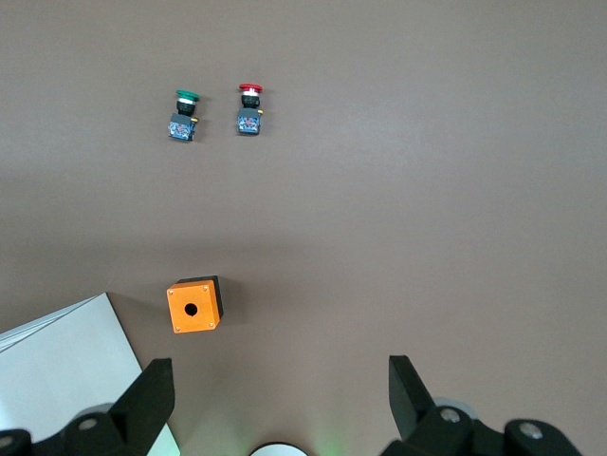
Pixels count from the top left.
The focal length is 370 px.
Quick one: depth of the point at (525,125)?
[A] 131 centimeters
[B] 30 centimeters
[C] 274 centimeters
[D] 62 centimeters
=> [D] 62 centimeters
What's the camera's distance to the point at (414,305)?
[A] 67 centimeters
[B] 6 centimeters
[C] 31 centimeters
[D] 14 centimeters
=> [A] 67 centimeters
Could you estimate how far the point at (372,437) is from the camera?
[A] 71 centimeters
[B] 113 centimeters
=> [A] 71 centimeters
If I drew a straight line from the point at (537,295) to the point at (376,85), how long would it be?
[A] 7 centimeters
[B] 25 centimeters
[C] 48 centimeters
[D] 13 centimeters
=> [C] 48 centimeters
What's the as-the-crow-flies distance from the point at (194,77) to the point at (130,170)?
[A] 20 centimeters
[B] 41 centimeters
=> [A] 20 centimeters
